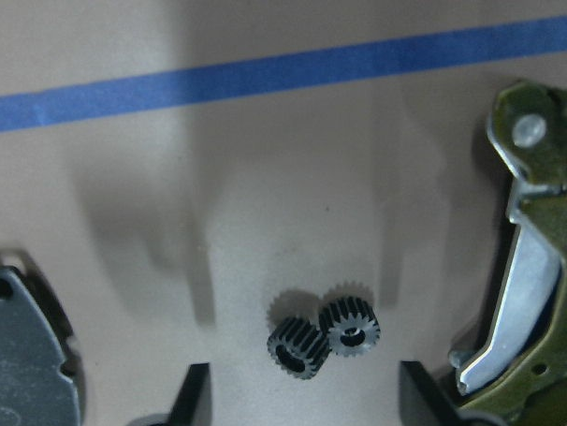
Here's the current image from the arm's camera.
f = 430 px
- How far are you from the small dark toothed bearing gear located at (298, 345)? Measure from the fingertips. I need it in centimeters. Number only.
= 1.4
